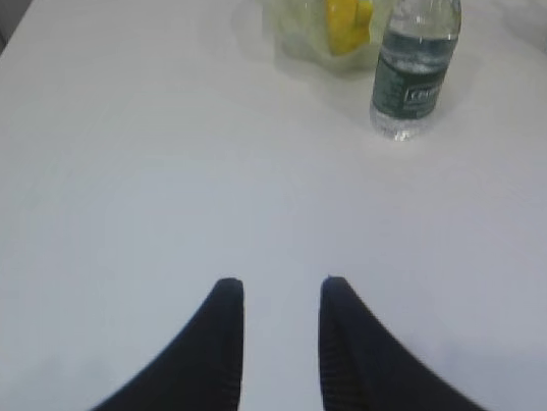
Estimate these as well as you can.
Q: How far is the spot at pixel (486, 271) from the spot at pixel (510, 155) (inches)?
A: 5.3 inches
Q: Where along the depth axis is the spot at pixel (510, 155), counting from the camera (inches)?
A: 18.3 inches
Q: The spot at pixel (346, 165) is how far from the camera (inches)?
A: 18.0 inches
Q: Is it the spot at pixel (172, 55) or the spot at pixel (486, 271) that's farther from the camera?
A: the spot at pixel (172, 55)
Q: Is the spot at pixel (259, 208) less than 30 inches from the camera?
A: yes
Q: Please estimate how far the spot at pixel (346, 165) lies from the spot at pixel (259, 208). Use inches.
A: 3.7 inches
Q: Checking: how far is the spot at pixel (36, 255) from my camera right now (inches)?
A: 15.7 inches
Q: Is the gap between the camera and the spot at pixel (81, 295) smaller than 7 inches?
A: no
